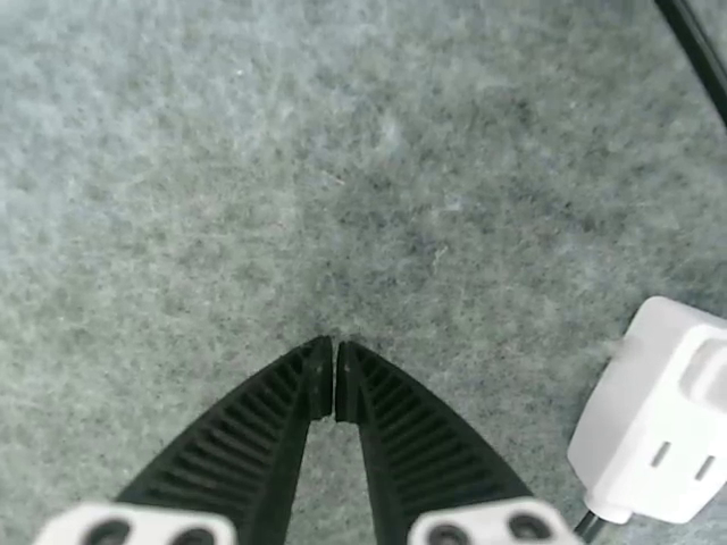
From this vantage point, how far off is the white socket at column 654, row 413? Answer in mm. Roughly 114 mm
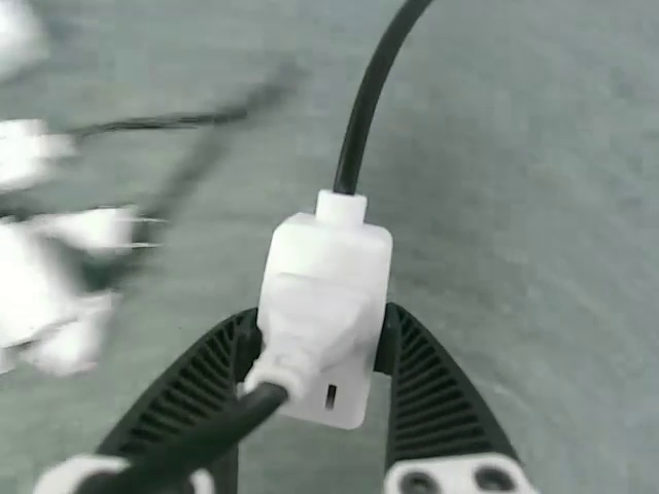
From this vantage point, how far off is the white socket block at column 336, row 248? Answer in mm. Roughly 121 mm
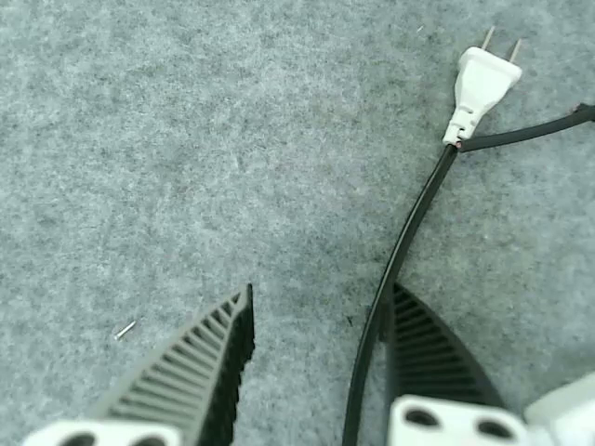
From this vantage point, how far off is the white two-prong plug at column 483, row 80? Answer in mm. Roughly 168 mm
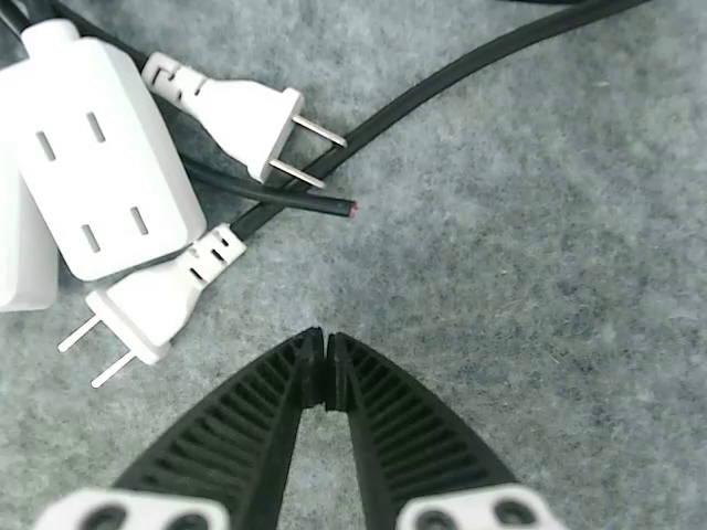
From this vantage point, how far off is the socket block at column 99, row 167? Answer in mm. Roughly 114 mm
